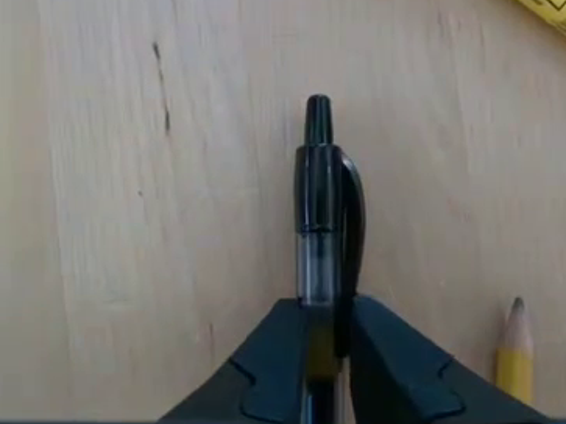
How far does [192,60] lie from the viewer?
11.5cm

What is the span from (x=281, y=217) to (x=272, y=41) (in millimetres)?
40

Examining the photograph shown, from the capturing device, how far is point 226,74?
115 mm

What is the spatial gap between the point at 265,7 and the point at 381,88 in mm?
32

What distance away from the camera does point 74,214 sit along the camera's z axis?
0.371ft

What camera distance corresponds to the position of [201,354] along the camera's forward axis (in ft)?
0.362

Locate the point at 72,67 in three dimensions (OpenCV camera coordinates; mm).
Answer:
(-48, -33, 116)

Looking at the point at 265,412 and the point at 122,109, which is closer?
the point at 265,412

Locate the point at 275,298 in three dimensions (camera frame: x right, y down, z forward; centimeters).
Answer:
(-0.2, 1.9, 11.0)

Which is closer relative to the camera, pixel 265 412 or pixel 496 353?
pixel 265 412

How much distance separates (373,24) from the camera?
11.5cm

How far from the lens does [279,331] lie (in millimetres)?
85

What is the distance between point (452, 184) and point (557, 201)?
2.3cm

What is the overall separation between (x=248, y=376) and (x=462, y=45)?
0.087 metres

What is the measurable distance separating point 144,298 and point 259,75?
5.6 centimetres

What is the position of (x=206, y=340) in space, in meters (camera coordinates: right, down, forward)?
(-0.017, 0.029, 0.110)

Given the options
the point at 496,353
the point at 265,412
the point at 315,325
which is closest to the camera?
the point at 265,412

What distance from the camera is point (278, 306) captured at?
99mm

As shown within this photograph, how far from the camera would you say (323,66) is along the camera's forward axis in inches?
4.51

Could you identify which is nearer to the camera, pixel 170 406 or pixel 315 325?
pixel 315 325

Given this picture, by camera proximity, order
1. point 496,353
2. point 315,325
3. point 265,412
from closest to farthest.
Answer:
point 265,412 < point 315,325 < point 496,353

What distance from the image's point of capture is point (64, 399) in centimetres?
11.0
